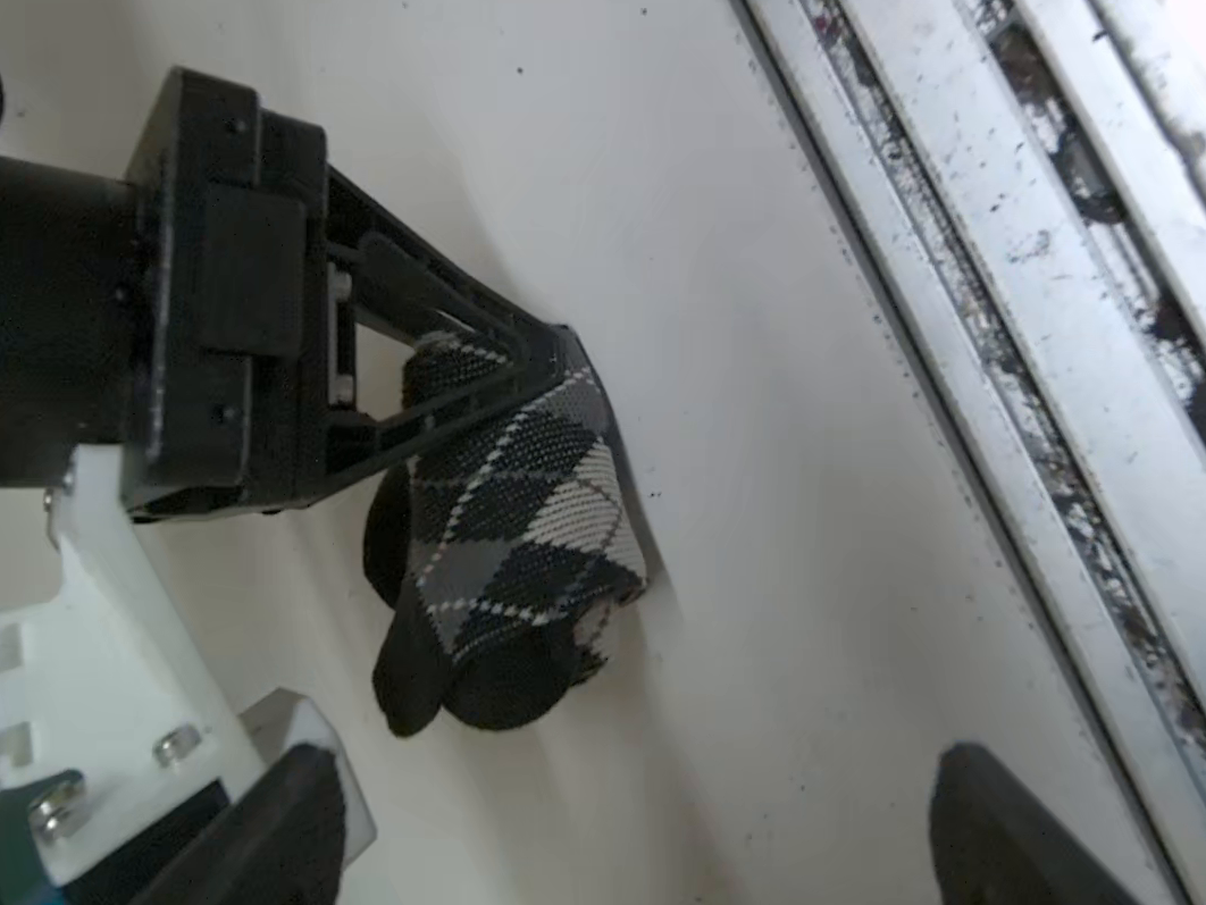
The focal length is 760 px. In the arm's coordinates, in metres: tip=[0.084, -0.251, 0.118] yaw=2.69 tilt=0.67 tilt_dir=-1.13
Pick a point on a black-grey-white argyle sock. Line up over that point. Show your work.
Black-grey-white argyle sock: pixel (518, 528)
Going straight down, the gripper lands at: (872, 548)
Error right in the image ~ -0.070 m
Error up in the image ~ 0.007 m
Image right, in the arm's axes = (cos(yaw), sin(yaw)) = (cos(2.69), sin(2.69)) = (-0.900, 0.436)
Image up, in the arm's axes = (-sin(yaw), cos(yaw)) = (-0.436, -0.900)
Move = error right * image right + error up * image up = -0.070 * (-0.900, 0.436) + 0.007 * (-0.436, -0.900) = (0.060, -0.037) m
Target = tip + move = (0.084, -0.251) + (0.060, -0.037) = (0.144, -0.288) m
Length of the move = sqrt(0.060**2 + (-0.037)**2) = 0.070 m
Lined up before moving (within 0.02 m)? 0.070 >= 0.02, so no
